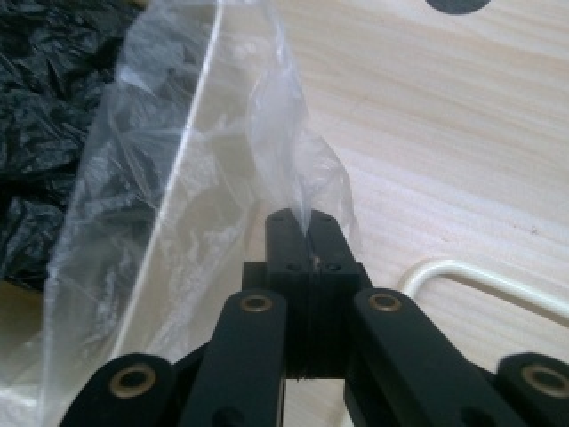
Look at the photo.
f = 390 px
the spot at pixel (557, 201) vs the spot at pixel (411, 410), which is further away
spot at pixel (557, 201)

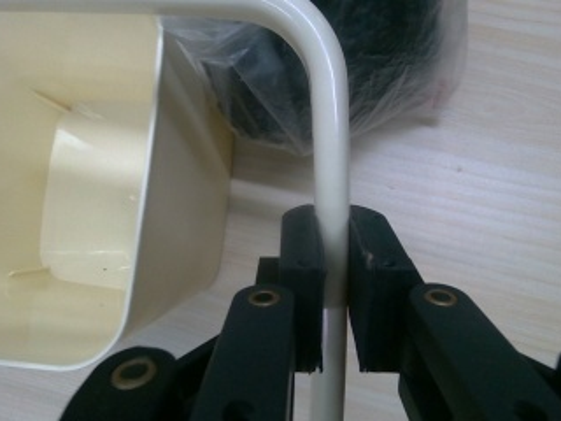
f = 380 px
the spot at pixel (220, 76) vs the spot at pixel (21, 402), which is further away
spot at pixel (21, 402)

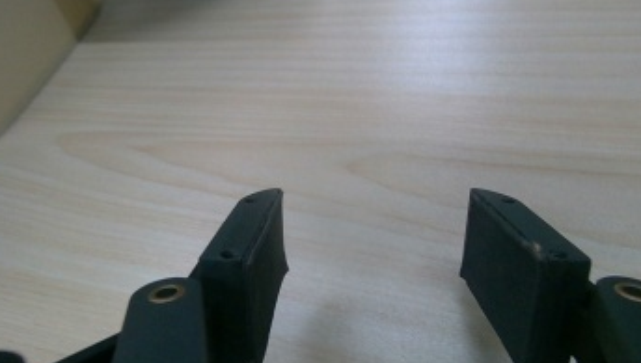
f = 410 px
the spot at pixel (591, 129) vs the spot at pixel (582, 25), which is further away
spot at pixel (582, 25)

